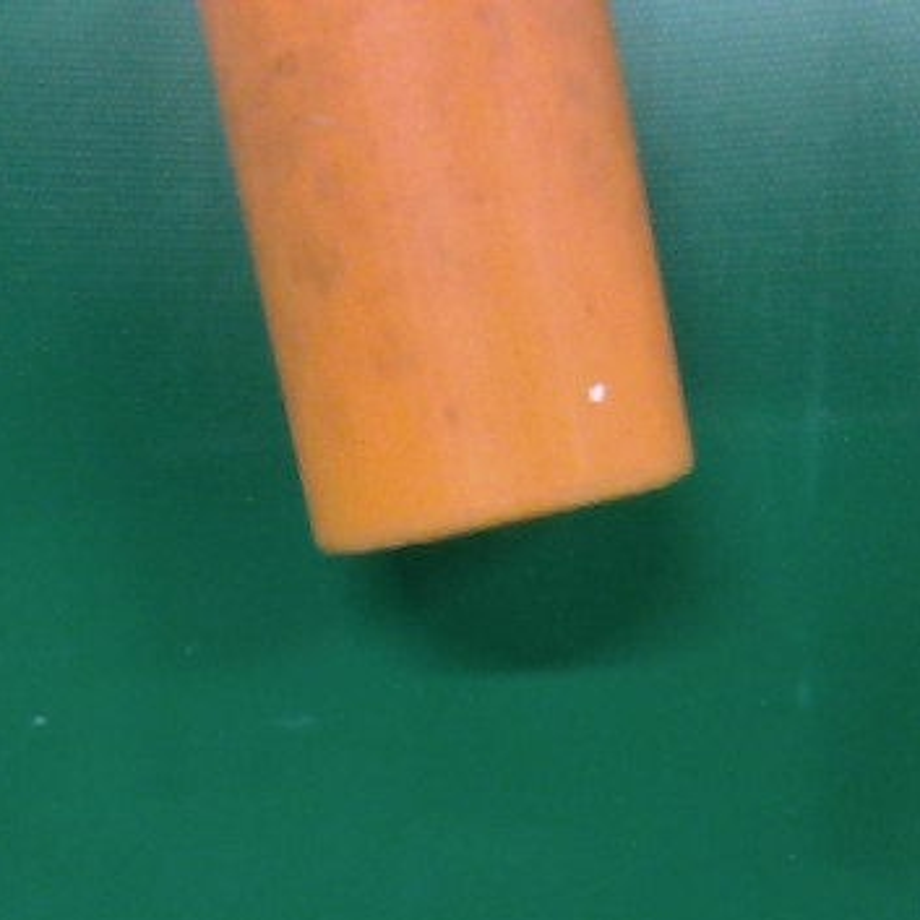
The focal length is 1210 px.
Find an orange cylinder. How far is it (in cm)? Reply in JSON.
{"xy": [433, 149], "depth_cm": 13.2}
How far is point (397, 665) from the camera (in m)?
0.171
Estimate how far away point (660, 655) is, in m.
0.167
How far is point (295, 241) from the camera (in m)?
0.138
